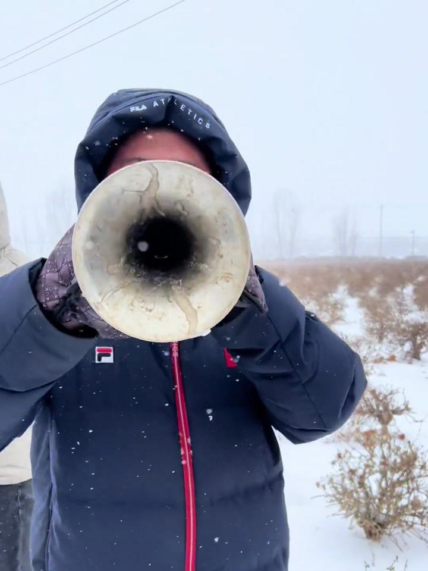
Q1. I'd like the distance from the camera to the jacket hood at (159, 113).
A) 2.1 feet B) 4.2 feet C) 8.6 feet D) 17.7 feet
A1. B)

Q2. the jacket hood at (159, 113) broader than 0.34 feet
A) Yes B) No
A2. A)

